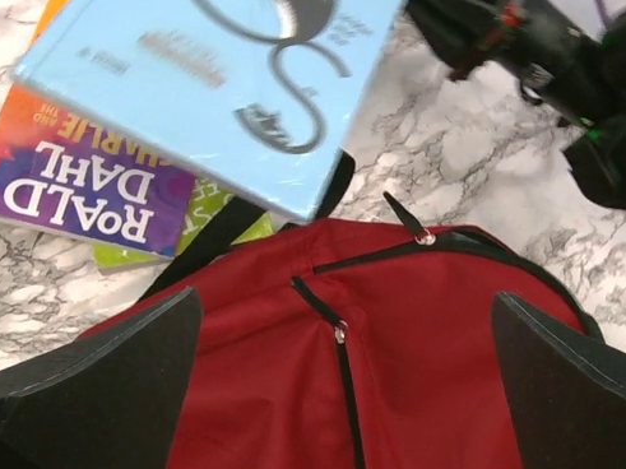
whats the distance gripper tips -> the purple Roald Dahl book @ (77, 171) I estimate 11 inches.
whats the distance gripper tips -> the green book @ (250, 231) I estimate 10 inches.
